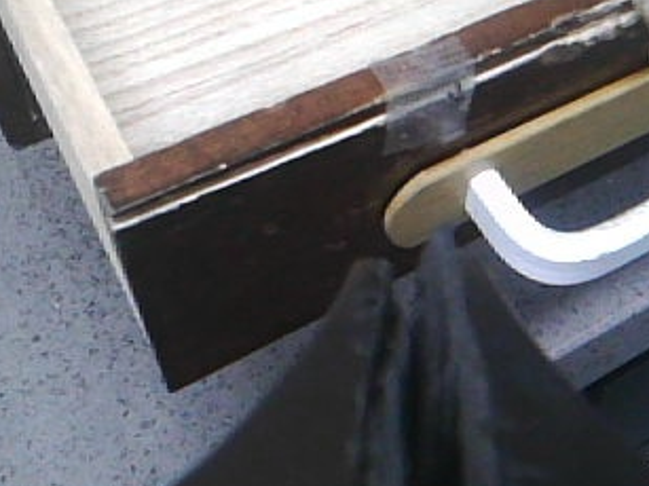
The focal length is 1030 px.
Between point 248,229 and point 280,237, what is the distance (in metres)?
0.010

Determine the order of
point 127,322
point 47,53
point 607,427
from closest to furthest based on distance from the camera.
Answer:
point 607,427
point 47,53
point 127,322

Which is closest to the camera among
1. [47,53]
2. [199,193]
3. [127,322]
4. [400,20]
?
[199,193]

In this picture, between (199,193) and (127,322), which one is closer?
(199,193)

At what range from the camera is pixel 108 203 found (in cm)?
18.5

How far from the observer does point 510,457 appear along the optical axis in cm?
7.4

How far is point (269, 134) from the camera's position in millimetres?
192

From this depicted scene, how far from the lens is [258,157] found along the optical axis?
0.192 metres

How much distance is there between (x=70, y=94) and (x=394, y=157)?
0.227 feet

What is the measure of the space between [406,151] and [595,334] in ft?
0.559

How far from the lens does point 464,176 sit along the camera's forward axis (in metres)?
0.227

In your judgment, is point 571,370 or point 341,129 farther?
point 571,370

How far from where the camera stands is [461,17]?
296 millimetres

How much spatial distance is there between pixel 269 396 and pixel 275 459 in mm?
11

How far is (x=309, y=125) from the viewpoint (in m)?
0.193

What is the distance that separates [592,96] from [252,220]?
8.4 centimetres

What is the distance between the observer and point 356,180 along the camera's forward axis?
21.3cm

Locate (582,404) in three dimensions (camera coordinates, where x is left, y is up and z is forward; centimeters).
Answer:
(-2.0, -1.3, 8.2)

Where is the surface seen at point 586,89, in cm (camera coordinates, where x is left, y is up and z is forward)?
(-5.9, 3.4, 22.8)

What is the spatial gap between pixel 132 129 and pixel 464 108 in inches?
4.19

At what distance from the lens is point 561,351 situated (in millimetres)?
355

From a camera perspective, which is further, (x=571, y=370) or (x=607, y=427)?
(x=571, y=370)

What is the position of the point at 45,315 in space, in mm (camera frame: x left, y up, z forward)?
(96, -24, 379)
